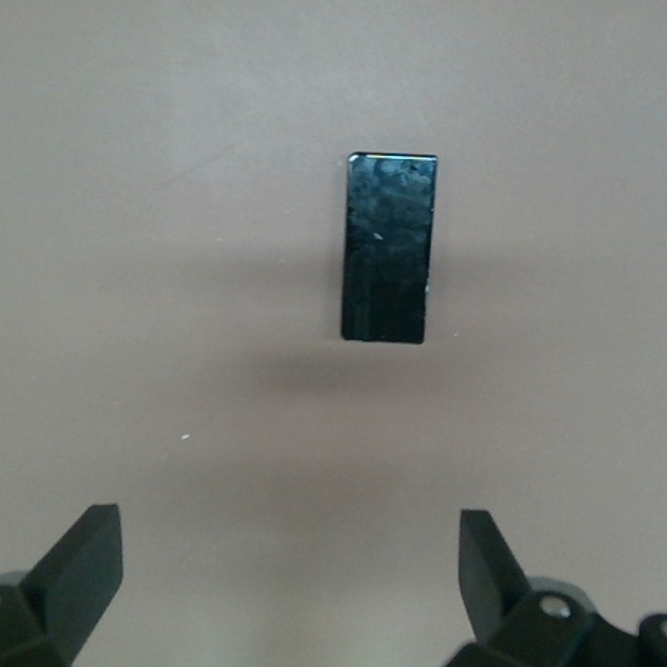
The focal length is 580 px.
Operator: How would you describe where the phone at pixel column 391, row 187 is, relative to the fingers, on all three gripper axes? (Unit: centimetres) Use signs: + is right and up and forward.
Robot: +6.1, +12.5, +32.0
